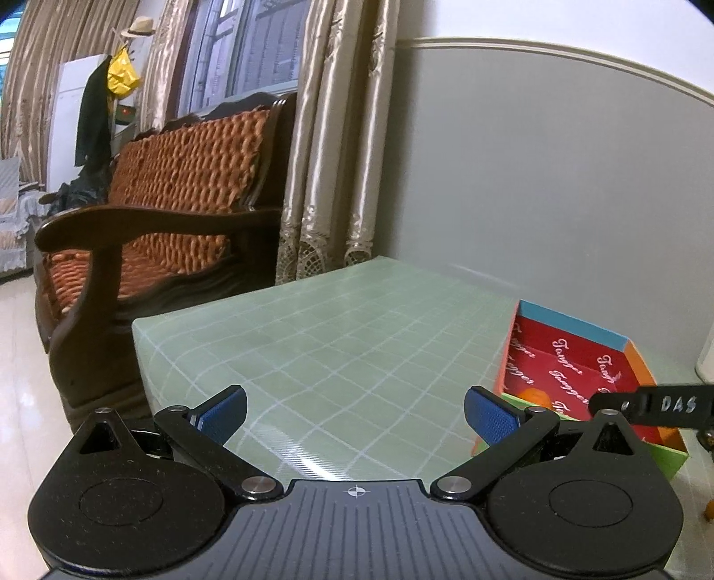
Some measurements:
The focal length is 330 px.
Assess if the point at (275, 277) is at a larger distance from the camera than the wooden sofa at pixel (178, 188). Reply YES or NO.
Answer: NO
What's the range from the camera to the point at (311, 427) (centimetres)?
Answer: Approx. 22.0 centimetres
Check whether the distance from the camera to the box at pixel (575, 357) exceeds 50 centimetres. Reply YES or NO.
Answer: NO
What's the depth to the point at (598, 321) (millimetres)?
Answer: Approx. 530 millimetres
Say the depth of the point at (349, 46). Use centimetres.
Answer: Approx. 56.4 centimetres
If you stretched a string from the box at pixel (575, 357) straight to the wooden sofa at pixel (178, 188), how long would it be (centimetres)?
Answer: Approx. 118.7 centimetres
